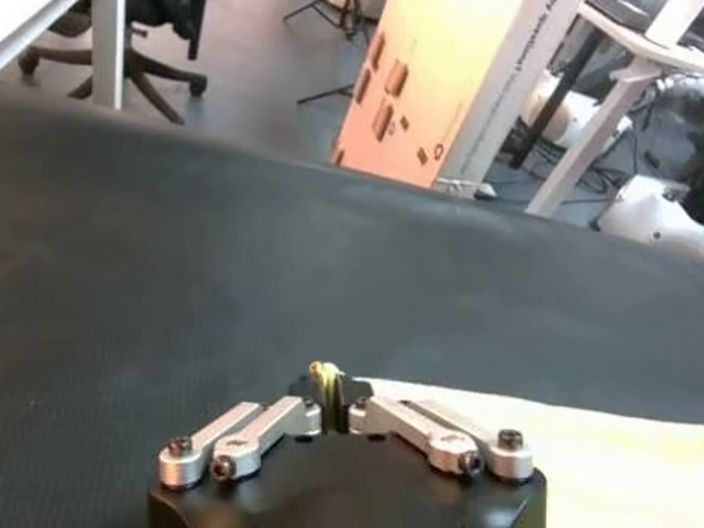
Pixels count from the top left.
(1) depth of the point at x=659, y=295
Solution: about 38.5 cm
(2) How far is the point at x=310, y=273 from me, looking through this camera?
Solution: about 27.7 cm
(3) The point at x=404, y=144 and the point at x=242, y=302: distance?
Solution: about 112.4 cm
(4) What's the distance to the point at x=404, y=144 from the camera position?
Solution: about 130.5 cm
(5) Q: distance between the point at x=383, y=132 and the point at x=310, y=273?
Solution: about 123.2 cm
